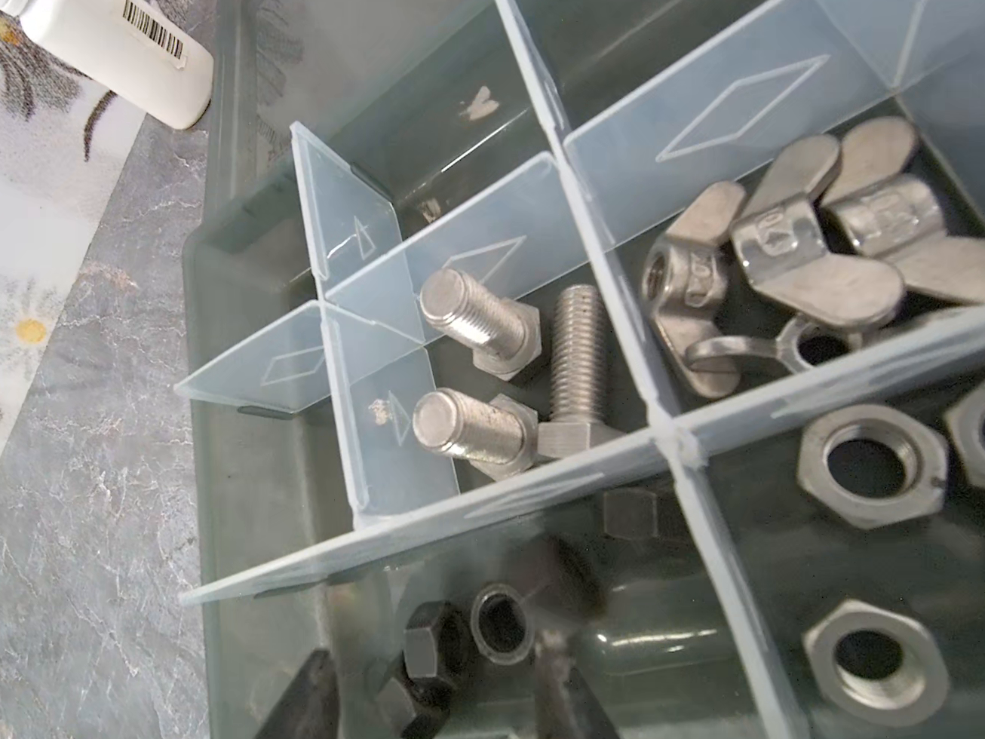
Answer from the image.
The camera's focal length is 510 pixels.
* **gap fingertips the black nut at x=437, y=630:** 6.1 cm.
